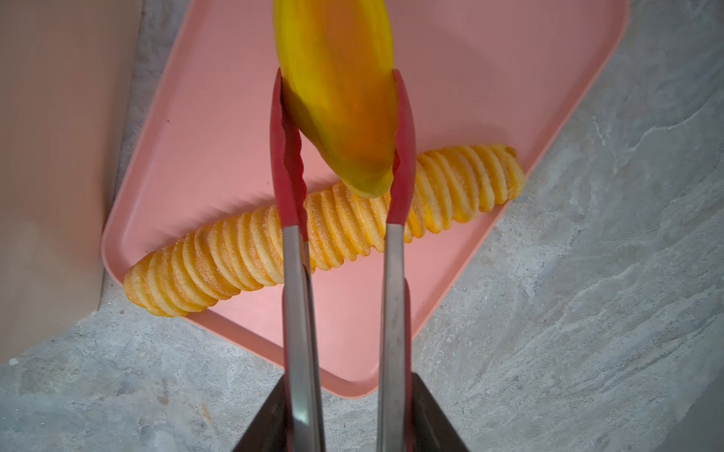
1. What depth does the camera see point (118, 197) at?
198 mm
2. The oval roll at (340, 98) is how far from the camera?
103 mm
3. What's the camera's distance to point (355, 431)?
277 mm
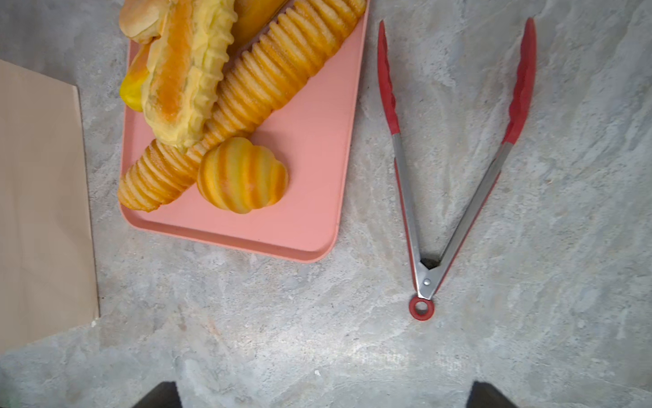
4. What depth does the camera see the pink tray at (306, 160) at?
317 mm
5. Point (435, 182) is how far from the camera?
291 mm
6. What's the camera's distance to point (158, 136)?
289 mm
